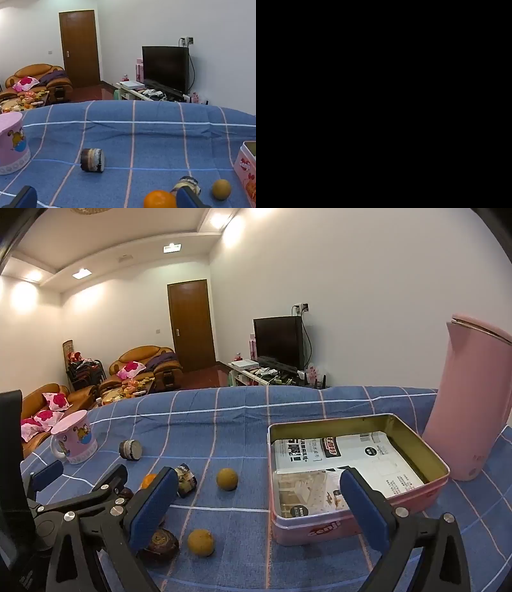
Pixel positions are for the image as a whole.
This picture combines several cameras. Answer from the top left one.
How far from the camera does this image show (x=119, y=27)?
2.997 metres

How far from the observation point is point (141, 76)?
7.546ft

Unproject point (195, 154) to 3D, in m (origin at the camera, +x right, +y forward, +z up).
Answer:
(0.116, 0.261, -0.079)

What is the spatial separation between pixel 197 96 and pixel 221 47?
522 mm

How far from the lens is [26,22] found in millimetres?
3244

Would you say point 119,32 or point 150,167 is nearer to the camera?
point 150,167

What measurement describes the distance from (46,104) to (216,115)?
6.153 ft

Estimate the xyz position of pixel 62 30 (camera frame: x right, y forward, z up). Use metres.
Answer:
(-1.529, 3.713, 1.898)

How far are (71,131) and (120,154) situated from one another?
10.8 cm

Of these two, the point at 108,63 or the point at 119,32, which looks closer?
the point at 119,32

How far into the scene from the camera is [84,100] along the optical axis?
331.4 cm

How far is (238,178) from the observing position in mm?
207

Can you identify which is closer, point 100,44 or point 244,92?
point 244,92

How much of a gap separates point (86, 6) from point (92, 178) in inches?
180.23

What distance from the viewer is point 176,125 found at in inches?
11.41

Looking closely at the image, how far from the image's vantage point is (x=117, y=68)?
11.242 feet

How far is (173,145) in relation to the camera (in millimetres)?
273
